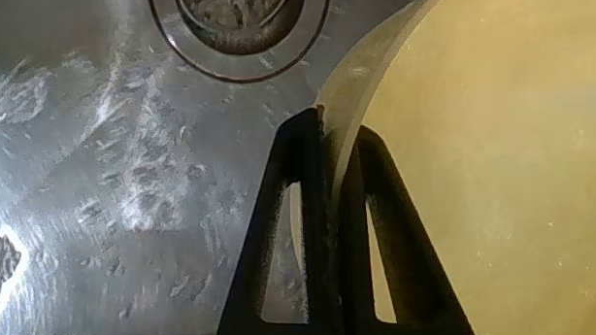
Find out if the spot at pixel (x=215, y=157) is farther than 91 centimeters from the camera
Answer: No
What distance is the spot at pixel (x=480, y=120) from the camera at in cm?
Answer: About 17.4 centimeters
Tell me how far into the scene the spot at pixel (x=226, y=246) sits, measured from the camera. (Unit: cm)
Answer: About 39.9 centimeters
Report the depth value at the spot at pixel (x=570, y=82). (Unit: cm)
Answer: About 17.3 centimeters
ok so the spot at pixel (x=492, y=60) and the spot at pixel (x=102, y=22), which one is further away from the camera in this shot
Answer: The spot at pixel (x=102, y=22)
In three-dimensional space, how far apart are the spot at pixel (x=480, y=120) and the spot at pixel (x=226, y=246) in cm?
Answer: About 25.2 centimeters
Need depth of the spot at pixel (x=268, y=10) from the camera. (Unit: cm)
Answer: About 39.5 centimeters
